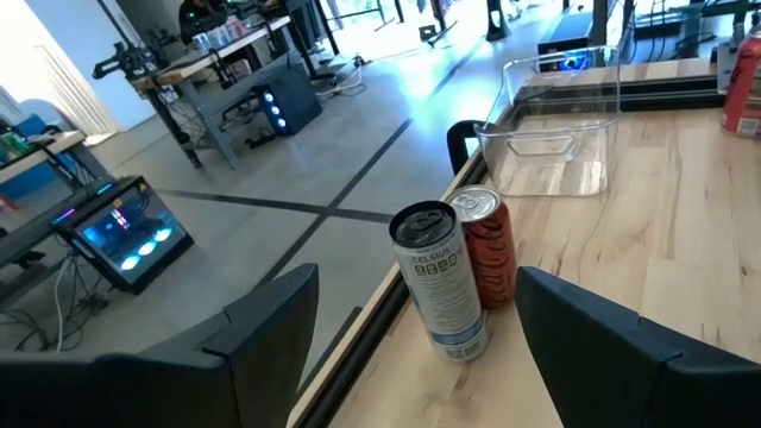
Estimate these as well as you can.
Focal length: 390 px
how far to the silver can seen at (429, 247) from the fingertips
172mm
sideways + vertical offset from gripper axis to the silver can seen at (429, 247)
Right: 22mm, then down: 61mm
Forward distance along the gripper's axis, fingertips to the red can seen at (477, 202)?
242mm
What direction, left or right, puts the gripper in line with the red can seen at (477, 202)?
Right
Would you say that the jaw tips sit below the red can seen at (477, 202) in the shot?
Yes
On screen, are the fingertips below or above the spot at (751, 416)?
Above
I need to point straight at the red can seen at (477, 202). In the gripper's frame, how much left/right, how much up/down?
Right: 74mm, then down: 53mm
